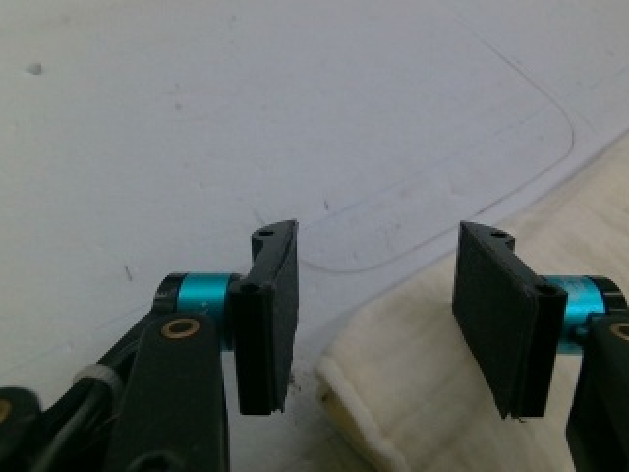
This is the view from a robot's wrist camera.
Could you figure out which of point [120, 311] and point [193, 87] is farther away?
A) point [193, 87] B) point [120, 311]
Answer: A) point [193, 87]
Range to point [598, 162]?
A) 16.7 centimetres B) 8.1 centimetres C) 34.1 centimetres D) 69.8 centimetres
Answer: A) 16.7 centimetres
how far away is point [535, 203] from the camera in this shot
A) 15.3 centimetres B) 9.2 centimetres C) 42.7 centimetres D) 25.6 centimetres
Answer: A) 15.3 centimetres
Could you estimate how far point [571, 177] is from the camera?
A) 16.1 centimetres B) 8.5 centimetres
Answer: A) 16.1 centimetres
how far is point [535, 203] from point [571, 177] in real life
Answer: 2.3 centimetres
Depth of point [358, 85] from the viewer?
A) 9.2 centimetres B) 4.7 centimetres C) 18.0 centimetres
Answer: C) 18.0 centimetres
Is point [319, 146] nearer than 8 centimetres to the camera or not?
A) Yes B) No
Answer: B) No
